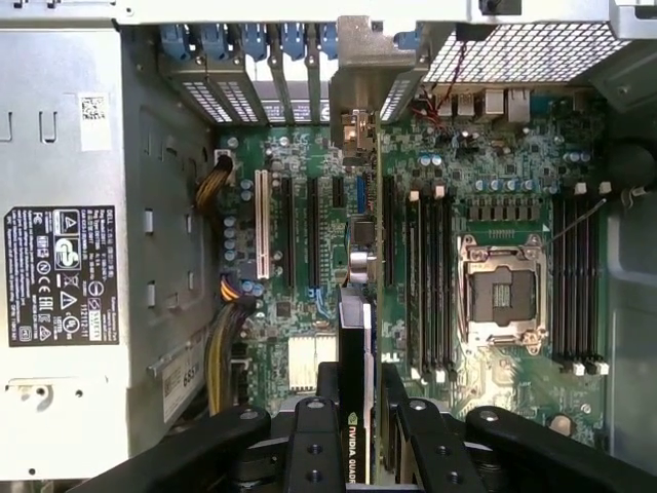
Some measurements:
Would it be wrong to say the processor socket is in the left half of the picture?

yes

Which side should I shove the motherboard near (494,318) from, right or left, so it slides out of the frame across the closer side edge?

left

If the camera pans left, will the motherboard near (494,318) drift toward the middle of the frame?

no

